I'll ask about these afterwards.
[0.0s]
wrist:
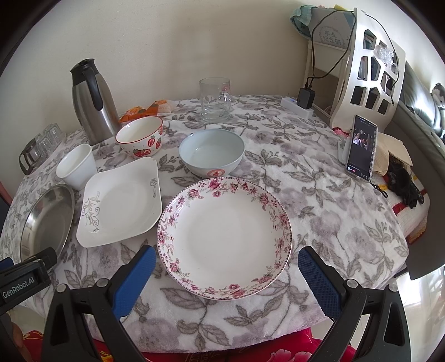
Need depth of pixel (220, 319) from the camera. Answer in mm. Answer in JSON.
{"answer_mm": 169}
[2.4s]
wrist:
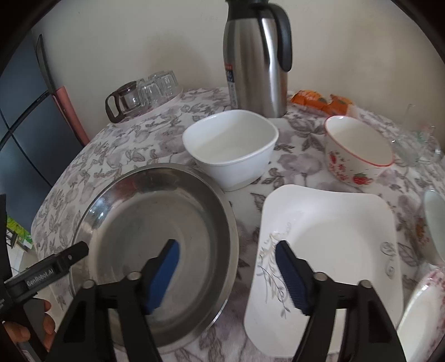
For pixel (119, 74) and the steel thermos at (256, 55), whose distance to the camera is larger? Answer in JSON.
{"answer": "pixel (119, 74)"}
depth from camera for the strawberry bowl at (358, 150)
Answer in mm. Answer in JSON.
{"answer_mm": 217}
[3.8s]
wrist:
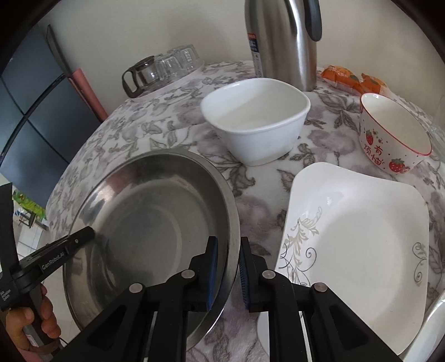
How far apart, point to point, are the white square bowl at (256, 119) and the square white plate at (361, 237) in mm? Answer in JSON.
{"answer_mm": 200}
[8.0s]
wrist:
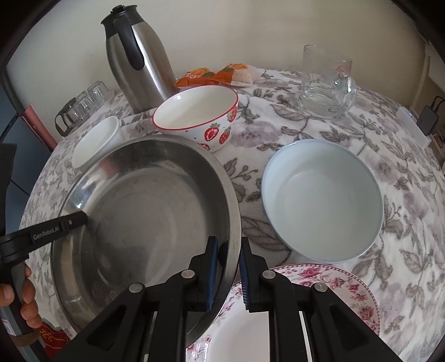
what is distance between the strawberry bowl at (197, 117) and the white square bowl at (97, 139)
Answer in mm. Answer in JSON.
{"answer_mm": 206}
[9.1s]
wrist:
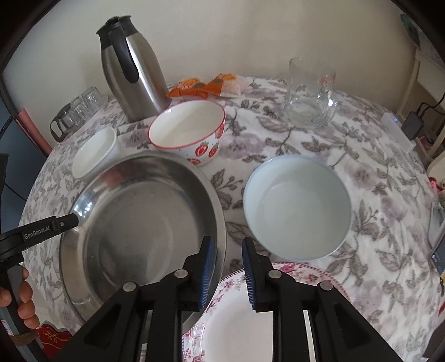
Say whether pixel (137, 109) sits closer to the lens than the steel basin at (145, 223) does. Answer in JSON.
{"answer": false}
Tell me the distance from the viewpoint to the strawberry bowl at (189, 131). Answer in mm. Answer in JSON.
{"answer_mm": 290}
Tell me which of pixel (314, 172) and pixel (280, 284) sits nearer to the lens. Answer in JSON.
{"answer": "pixel (280, 284)"}
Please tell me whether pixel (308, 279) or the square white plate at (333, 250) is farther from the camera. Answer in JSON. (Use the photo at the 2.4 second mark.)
{"answer": "square white plate at (333, 250)"}
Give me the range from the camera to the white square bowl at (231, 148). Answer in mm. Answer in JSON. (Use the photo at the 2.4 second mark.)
{"answer_mm": 267}
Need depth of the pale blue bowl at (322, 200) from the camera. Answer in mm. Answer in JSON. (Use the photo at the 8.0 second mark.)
{"answer_mm": 151}
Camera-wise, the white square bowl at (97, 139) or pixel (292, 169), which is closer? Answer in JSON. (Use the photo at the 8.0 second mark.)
{"answer": "pixel (292, 169)"}
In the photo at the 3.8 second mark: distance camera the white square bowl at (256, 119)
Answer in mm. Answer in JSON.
{"answer_mm": 226}
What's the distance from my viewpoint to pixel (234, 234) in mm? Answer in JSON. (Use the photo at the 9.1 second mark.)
{"answer_mm": 197}
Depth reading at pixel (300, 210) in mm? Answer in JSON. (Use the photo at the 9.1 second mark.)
{"answer_mm": 183}
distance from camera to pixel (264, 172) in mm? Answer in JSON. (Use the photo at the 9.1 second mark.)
{"answer_mm": 177}
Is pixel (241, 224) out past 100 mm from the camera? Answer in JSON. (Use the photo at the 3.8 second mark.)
{"answer": true}
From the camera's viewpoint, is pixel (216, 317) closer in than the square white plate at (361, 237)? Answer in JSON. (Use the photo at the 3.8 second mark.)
{"answer": true}
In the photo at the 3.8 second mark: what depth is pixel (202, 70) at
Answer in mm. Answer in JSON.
{"answer_mm": 417}
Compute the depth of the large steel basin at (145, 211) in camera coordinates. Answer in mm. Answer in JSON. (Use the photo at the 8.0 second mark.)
{"answer_mm": 167}
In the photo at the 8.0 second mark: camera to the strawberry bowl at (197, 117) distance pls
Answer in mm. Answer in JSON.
{"answer_mm": 260}
